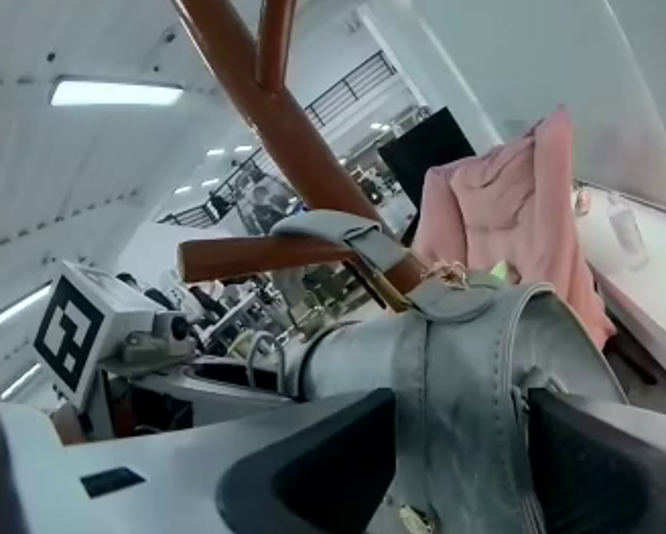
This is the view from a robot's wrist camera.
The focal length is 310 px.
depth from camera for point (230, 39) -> 165 mm
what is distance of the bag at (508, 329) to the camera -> 84 mm
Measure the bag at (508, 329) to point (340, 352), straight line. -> 74 mm
